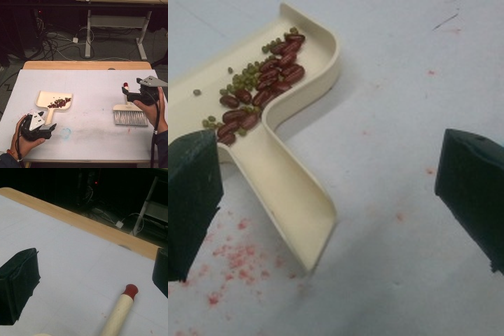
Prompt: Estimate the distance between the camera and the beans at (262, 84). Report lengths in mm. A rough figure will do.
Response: 202 mm

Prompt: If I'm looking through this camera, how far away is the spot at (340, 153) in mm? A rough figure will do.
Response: 170 mm

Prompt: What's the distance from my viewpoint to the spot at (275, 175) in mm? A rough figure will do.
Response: 167 mm

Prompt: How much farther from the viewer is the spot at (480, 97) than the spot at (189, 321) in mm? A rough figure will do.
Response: 48 mm

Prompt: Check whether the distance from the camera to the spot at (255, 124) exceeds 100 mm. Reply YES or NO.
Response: YES

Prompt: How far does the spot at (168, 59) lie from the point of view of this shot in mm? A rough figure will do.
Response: 245 mm

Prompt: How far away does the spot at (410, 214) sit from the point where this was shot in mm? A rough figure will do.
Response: 145 mm

